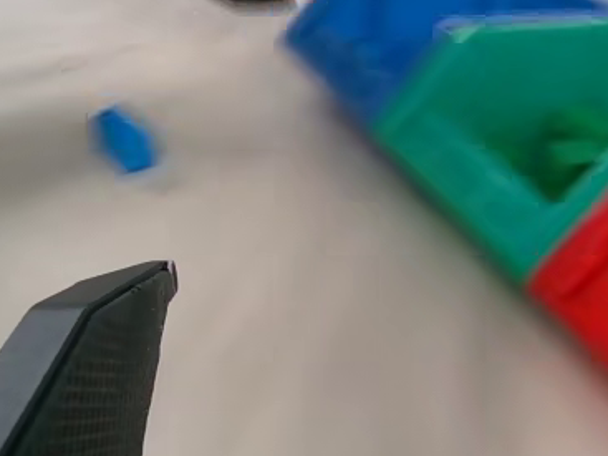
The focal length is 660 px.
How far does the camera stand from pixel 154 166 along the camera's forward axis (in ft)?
1.04

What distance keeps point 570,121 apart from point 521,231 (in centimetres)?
11.9

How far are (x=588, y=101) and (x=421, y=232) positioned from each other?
0.14 m

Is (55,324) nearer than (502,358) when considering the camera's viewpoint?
Yes

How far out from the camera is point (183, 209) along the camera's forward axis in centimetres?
29.1

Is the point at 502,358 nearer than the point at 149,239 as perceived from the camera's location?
Yes

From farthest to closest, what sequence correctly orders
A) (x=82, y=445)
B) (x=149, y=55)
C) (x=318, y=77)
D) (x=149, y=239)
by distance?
(x=149, y=55)
(x=318, y=77)
(x=149, y=239)
(x=82, y=445)

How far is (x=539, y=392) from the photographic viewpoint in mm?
213

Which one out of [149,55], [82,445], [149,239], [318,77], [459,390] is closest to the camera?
[82,445]

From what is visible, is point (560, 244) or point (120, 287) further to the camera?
point (560, 244)

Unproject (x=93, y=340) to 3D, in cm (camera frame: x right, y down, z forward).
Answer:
(-2.3, 1.2, 7.5)

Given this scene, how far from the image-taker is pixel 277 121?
36.1 cm

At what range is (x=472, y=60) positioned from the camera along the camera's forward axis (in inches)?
11.69

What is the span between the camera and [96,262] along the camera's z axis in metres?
0.26

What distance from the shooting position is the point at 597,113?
33.9 centimetres

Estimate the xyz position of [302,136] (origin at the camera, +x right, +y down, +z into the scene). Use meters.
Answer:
(0.000, -0.048, 0.348)

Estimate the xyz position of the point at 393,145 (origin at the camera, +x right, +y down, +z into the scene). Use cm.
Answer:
(4.1, -3.8, 29.6)

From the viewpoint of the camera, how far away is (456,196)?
26.2 cm

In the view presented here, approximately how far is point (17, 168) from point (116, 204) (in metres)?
0.05

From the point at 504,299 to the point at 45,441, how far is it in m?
0.21

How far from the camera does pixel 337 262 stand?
266 millimetres

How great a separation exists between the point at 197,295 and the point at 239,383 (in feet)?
0.15

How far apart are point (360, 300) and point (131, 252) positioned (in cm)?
9.2
